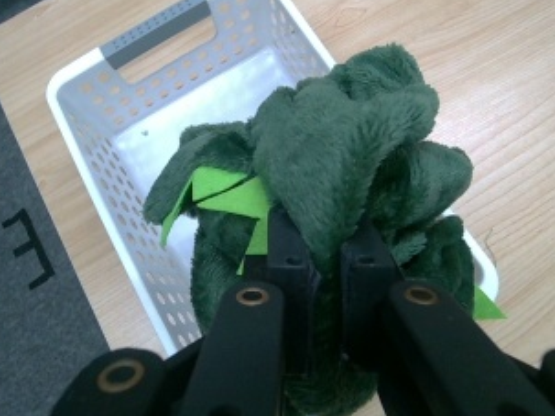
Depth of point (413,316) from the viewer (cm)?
6.6 centimetres.
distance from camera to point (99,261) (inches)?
12.1 inches.
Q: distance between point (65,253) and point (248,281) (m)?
0.991 metres.
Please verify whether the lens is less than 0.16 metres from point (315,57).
No.
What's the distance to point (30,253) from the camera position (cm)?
93.8 centimetres.
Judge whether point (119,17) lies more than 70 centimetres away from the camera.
No.
